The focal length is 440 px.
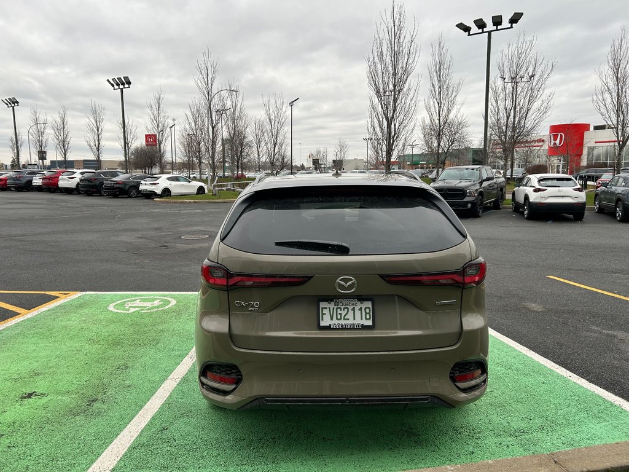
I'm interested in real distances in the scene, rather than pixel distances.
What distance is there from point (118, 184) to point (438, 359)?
32352 mm

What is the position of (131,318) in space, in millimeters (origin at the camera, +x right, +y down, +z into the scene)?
(-2286, 1023, 5516)

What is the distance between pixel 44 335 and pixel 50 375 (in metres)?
1.23

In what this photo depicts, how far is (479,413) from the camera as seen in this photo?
10.8 ft

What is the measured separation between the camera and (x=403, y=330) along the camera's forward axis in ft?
8.34

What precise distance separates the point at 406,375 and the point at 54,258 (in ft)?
30.2

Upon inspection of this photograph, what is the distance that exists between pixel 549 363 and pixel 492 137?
129 feet

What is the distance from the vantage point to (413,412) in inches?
132

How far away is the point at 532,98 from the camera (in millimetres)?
28719

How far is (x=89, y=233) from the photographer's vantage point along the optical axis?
13.3 meters

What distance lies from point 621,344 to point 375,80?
21.9 m

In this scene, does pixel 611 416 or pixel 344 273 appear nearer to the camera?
pixel 344 273

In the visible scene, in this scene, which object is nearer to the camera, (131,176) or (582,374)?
(582,374)

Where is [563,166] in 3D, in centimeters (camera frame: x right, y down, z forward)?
(3727, -1043, 6619)

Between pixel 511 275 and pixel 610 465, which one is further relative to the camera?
pixel 511 275

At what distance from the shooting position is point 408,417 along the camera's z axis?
3268mm

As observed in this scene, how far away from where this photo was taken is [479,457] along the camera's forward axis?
277cm

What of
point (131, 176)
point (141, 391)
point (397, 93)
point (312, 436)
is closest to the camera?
point (312, 436)

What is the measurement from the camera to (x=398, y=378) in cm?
255

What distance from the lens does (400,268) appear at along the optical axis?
8.27 feet

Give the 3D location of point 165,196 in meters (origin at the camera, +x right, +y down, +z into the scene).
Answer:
(-10.26, -2.73, 30.45)

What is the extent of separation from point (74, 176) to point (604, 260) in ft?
125

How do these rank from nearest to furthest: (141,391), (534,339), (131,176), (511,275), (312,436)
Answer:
(312,436) → (141,391) → (534,339) → (511,275) → (131,176)
